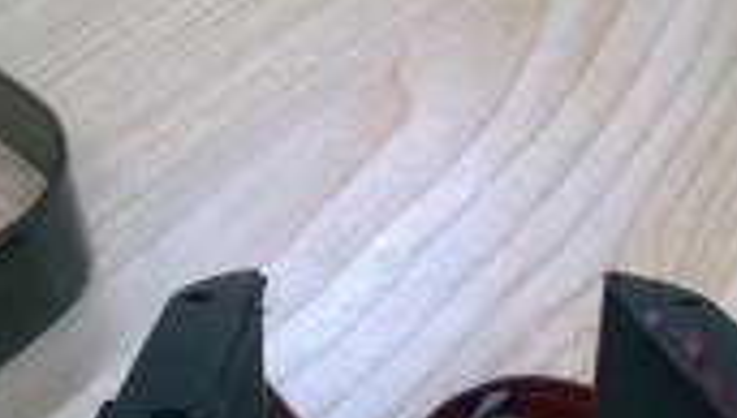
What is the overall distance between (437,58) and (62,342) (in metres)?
0.103

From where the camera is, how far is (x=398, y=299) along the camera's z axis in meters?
0.175

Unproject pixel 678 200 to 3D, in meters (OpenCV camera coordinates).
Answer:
(0.063, -0.001, 0.194)

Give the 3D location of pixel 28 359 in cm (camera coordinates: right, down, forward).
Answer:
(-6.1, 2.7, 16.3)

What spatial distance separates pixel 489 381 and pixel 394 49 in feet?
0.286

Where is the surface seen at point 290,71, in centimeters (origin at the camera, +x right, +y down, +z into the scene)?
(-1.7, -3.0, 20.8)

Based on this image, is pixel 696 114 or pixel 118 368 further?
pixel 696 114

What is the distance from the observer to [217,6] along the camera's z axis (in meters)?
0.219

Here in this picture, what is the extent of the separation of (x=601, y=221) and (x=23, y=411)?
4.54 inches

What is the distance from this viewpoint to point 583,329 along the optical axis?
174mm

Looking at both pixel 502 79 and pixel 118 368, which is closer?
pixel 118 368

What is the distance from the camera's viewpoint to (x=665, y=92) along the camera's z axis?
0.212m

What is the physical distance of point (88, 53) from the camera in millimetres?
207

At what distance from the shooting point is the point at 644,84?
213 millimetres

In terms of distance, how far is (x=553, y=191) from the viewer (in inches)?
7.60

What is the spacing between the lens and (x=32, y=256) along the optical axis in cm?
15.0

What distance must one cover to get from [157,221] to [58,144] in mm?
33

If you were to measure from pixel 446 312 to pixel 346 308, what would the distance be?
1.8cm

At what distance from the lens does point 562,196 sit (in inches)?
7.59

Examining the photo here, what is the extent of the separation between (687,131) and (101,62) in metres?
0.128
